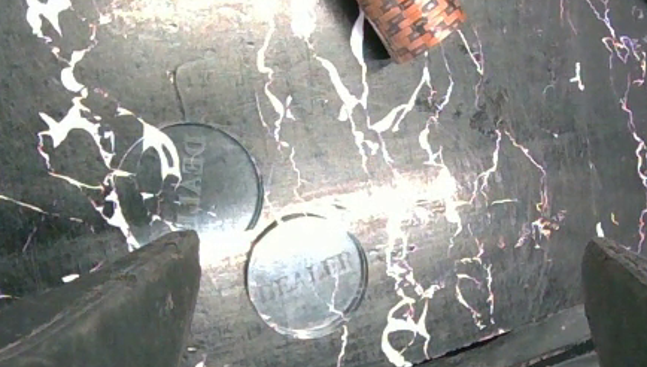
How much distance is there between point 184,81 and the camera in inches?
11.34

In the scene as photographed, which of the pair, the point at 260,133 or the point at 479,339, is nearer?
the point at 260,133

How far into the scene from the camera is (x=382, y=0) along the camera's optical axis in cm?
27.8

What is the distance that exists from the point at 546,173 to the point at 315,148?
13.5 centimetres

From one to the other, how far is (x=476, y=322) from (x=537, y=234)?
60 millimetres

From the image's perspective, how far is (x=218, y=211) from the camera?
0.976ft

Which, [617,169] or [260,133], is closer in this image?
[260,133]

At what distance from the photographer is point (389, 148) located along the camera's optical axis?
320 mm

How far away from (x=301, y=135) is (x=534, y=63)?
136 mm

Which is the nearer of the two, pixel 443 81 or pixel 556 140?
pixel 443 81

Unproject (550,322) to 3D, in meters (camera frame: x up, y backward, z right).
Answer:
(-0.082, -0.368, 0.134)

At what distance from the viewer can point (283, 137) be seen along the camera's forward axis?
0.305 metres

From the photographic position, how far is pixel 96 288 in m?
0.110

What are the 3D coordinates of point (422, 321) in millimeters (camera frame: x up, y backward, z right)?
(-72, -336, 53)

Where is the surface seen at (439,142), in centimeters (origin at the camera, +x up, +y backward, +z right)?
(2.1, -32.8, 6.0)

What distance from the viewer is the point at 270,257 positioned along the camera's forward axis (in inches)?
12.11

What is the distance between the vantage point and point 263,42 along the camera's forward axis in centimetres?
29.7

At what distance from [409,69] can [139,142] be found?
13.1 cm

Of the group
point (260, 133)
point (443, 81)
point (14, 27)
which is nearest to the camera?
point (14, 27)

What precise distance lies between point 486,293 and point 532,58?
0.427 feet

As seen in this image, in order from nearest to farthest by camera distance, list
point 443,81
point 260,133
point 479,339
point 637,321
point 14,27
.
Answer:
point 637,321 < point 14,27 < point 260,133 < point 443,81 < point 479,339

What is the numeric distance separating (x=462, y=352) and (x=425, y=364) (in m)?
0.022

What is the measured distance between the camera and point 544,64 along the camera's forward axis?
34.2cm
